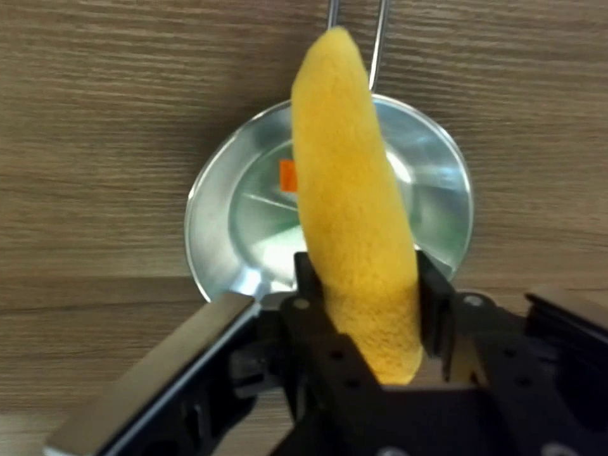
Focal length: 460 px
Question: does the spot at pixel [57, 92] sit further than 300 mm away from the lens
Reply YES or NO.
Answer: NO

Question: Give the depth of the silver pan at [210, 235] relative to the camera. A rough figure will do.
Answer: around 22 cm

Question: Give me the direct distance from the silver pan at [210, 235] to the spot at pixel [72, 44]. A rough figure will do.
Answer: around 10 cm

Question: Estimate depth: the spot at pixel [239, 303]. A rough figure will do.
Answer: around 12 cm

